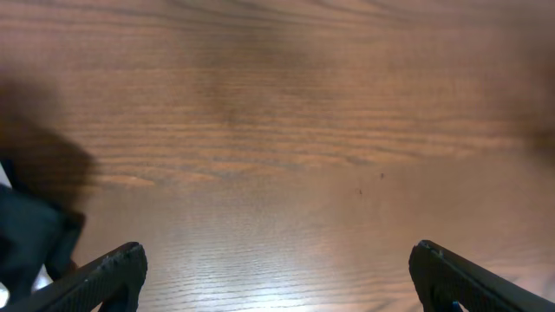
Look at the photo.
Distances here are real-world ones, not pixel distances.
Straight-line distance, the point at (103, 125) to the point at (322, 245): 30.3 cm.
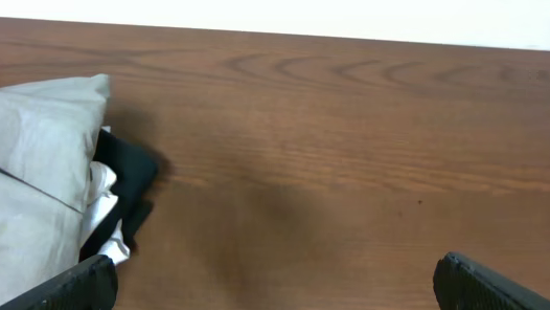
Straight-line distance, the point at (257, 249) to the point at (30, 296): 37.0 cm.
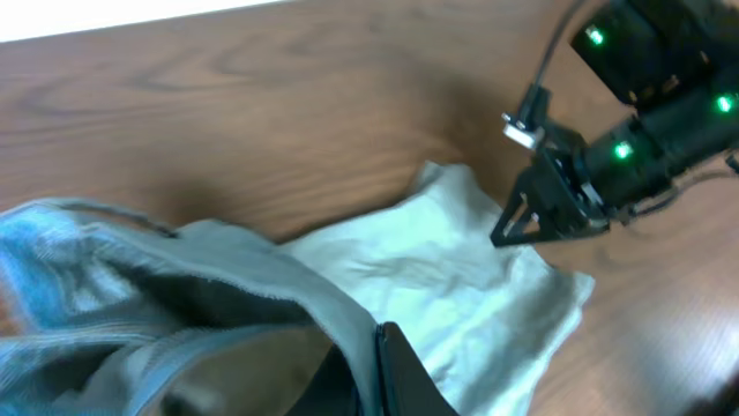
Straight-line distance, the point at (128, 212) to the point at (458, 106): 43.1 cm.
